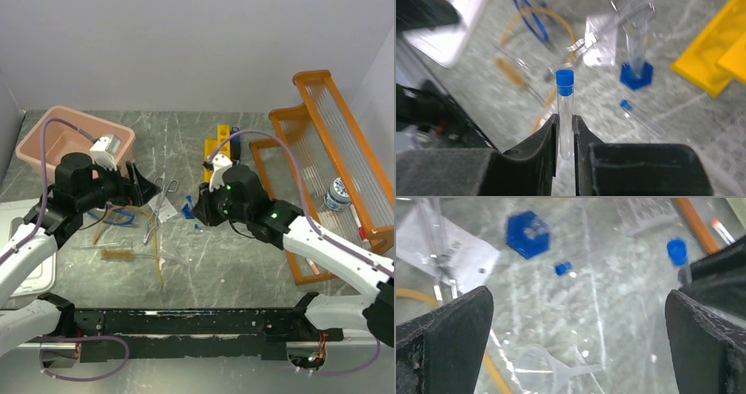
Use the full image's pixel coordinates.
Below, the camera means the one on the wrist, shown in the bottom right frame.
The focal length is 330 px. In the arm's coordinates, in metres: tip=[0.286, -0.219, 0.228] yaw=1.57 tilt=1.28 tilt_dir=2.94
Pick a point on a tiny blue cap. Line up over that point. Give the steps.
Tiny blue cap: at (562, 268)
Spot straight below the gripper: (464, 332)
Gap right in the picture ~ 0.098 m
Gap up in the picture ~ 0.079 m
Picture right, in the arm's axes = (cos(yaw), sin(yaw)) = (cos(1.57), sin(1.57)) = (0.001, 1.000)
Picture up, in the arm's axes = (-sin(yaw), cos(yaw)) = (-1.000, 0.001)
Move = gap right * picture right + gap up * picture up = 0.098 * (0.001, 1.000) + 0.079 * (-1.000, 0.001) = (-0.079, 0.098) m
Goal = tip + move = (0.286, -0.219) + (-0.079, 0.098) = (0.207, -0.121) m
Distance to move = sqrt((-0.079)**2 + 0.098**2) = 0.126 m
Lined up to begin with (within 0.02 m)? 0.126 >= 0.02, so no
